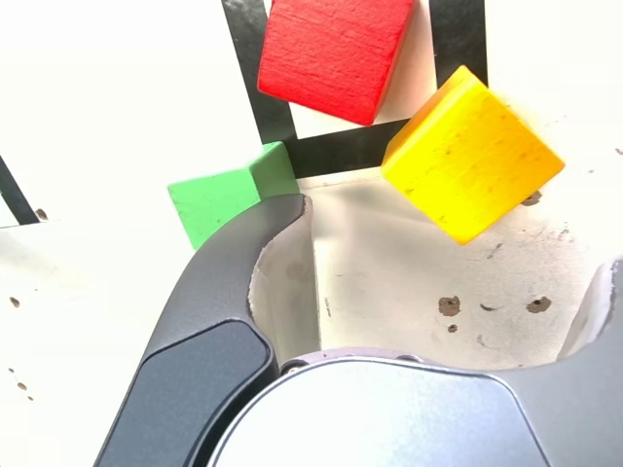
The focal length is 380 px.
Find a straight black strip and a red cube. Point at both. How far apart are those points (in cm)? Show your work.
Straight black strip: at (458, 19), depth ~ 13.6 cm
Red cube: at (329, 53), depth ~ 11.5 cm
Gap across the image ~ 5.2 cm
Depth gap = 13.6 - 11.5 = 2.1 cm
Distance = sqrt(gap across the image**2 + depth gap**2) = sqrt(5.2**2 + 2.1**2) = 5.6 cm
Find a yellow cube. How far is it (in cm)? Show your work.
Position in the image: (465, 161)
Edge pixels: (422, 209), (513, 115)
Size in the image = sqrt((513 - 422)**2 + (209 - 115)**2) = 131 px
Actual size ~ 3.9 cm
Depth = focal length * actual size / size in the image = 380 * 3.9 / 131 = 11.3 cm
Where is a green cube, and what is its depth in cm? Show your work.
Position in the image: (206, 201)
Edge pixels: (180, 218), (291, 169)
Size in the image = sqrt((291 - 180)**2 + (218 - 169)**2) = 121 px
Actual size ~ 5.3 cm
Depth = focal length * actual size / size in the image = 380 * 5.3 / 121 = 16.6 cm
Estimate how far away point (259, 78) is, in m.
0.125
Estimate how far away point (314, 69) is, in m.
0.119
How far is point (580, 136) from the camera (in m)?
0.142
